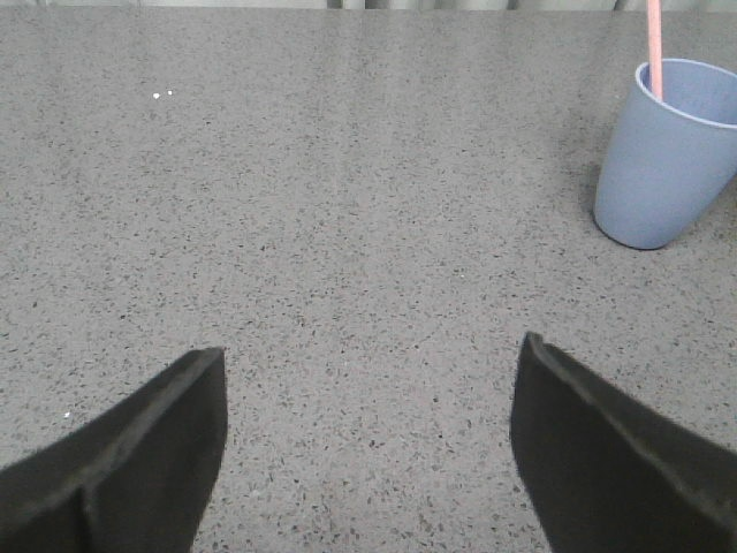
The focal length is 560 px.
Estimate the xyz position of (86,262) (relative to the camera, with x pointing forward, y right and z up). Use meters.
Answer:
(0.335, -0.166, -0.007)

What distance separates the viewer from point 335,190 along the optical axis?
0.40 meters

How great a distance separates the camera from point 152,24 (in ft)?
1.84

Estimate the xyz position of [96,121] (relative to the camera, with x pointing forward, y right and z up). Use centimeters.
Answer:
(43.7, -21.0, 9.9)

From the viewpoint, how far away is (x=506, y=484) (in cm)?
26.0

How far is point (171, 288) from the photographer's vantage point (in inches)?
12.81

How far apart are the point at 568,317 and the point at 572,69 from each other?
1.094ft

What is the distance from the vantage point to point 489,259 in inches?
14.36

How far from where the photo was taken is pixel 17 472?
0.222 feet

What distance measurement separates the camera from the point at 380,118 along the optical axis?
0.48 m

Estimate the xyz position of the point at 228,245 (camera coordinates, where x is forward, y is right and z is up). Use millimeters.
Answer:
(353, -88, 3)

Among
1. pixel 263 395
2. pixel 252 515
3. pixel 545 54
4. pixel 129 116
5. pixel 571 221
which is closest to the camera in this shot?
pixel 252 515

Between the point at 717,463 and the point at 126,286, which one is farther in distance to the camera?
the point at 126,286

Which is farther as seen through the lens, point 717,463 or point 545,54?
point 545,54

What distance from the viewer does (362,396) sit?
28.5 centimetres

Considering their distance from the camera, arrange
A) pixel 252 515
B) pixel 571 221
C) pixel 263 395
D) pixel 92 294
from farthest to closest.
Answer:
pixel 571 221
pixel 92 294
pixel 263 395
pixel 252 515

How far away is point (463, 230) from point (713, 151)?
0.15 m

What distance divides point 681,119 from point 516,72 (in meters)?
0.27

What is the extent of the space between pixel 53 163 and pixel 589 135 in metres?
0.42

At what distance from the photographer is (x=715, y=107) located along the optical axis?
1.165 feet

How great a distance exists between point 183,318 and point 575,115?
0.38 metres

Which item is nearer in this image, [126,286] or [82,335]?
[82,335]

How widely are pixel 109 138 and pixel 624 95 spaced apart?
455 millimetres
